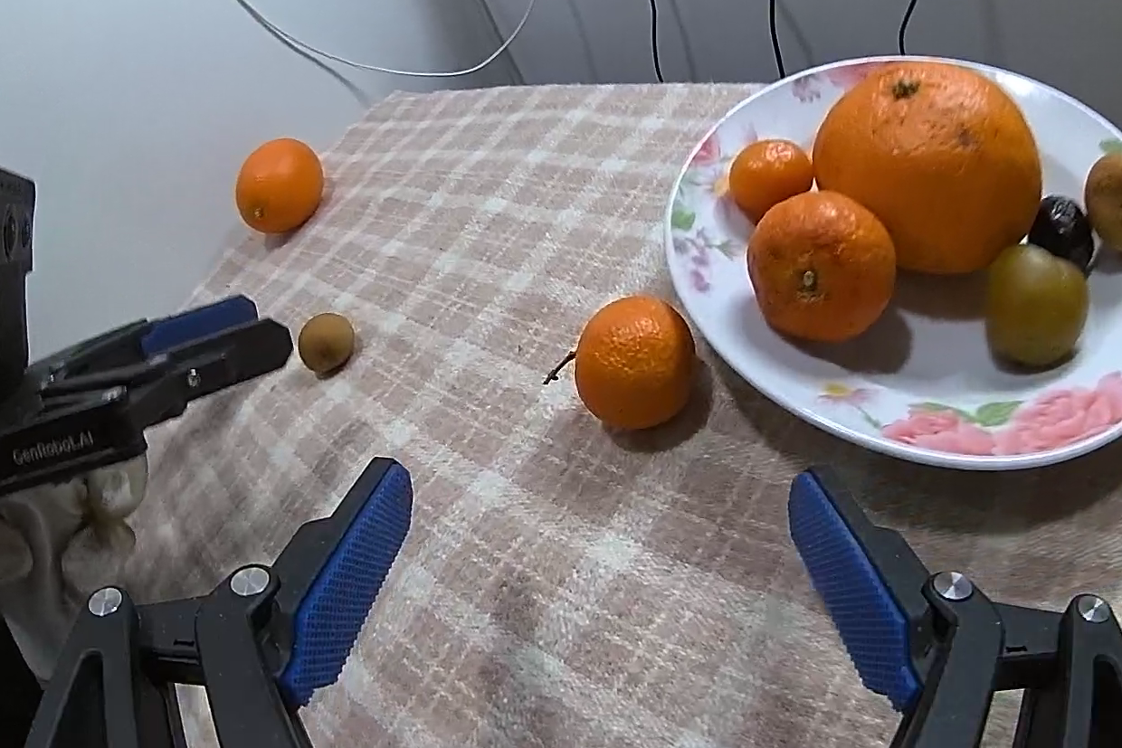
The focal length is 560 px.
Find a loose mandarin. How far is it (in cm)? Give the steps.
Position in the image: (635, 361)
Edges: (632, 295), (637, 430)
Size in pixels = √((637 − 632)² + (430 − 295)²) = 135 px
Actual size ≈ 3.8 cm
Distance = focal length × actual size ÷ size in pixels = 560 × 3.8 ÷ 135 = 15.8 cm
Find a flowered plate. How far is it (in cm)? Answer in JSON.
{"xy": [1000, 447], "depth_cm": 9.3}
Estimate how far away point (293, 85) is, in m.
0.40
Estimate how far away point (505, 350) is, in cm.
20.5
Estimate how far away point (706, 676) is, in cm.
11.1
